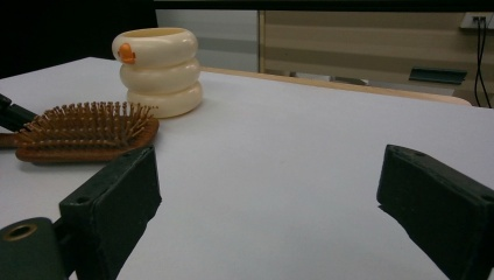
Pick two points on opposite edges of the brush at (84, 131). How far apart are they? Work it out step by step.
Real span ≈ 14.2 cm
Opposite edges: (18, 131), (156, 131)
Apparent span = 156 - 18 = 138 px
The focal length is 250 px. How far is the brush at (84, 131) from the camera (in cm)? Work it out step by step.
Depth = focal length × real span / apparent span = 250 × 14.2 / 138 = 25.7 cm
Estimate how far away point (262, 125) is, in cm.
30.7
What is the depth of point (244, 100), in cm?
37.4
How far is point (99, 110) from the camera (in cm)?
28.3
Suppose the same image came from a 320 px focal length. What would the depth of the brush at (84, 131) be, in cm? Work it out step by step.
Depth = focal length × real span / apparent span = 320 × 14.2 / 138 = 32.9 cm
